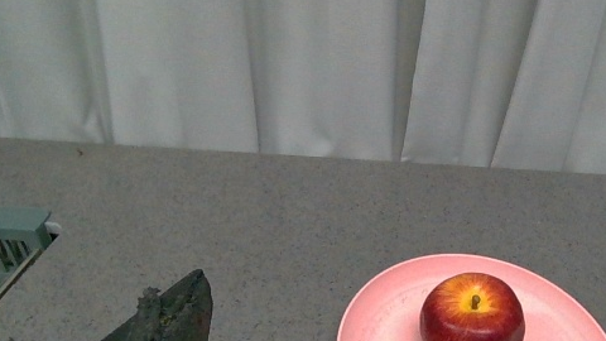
Should someone behind the camera, looking the same way, grab the apple with their left or right hand to avoid reaching across their body?
Answer:
Right.
If the apple were reflected across the gripper in the camera view, which side of the gripper would it end up on, left or right?
Answer:
Left.
